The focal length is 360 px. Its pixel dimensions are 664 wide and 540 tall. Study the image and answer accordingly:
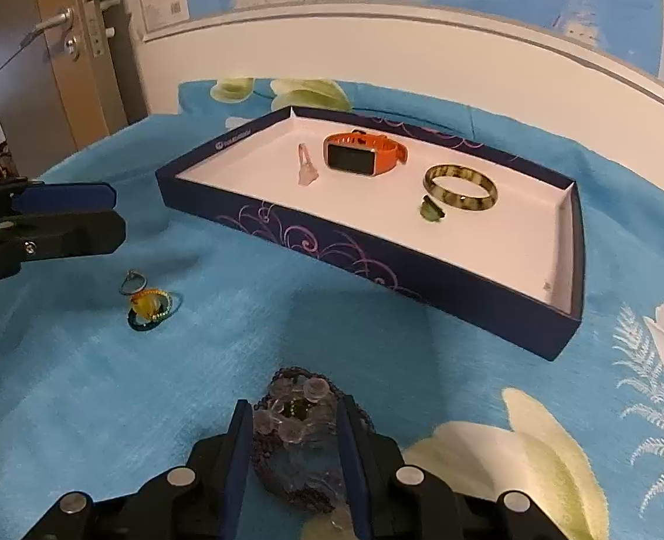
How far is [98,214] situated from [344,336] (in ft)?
0.40

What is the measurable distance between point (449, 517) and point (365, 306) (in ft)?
0.43

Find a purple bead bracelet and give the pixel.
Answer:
(296, 426)

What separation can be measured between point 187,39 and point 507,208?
550 mm

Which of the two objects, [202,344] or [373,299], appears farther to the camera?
[373,299]

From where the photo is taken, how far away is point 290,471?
0.11 metres

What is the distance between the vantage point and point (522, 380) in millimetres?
150

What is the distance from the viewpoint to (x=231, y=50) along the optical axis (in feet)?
1.52

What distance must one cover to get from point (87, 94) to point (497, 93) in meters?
0.63

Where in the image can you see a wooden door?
(67, 21)

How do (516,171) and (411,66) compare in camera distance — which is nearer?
(516,171)

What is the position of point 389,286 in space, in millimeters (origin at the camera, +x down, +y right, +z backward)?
(9, 31, -194)

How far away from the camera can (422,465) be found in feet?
0.40

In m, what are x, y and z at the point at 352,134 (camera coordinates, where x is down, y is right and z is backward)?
(-0.130, 0.022, -0.327)

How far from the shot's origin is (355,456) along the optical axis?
0.08 meters

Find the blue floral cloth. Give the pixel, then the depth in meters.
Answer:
[466, 385], 0.149 meters

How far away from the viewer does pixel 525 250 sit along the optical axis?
0.738 ft

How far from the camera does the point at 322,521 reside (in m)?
0.10

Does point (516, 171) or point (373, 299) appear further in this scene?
point (516, 171)

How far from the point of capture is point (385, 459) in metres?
0.08
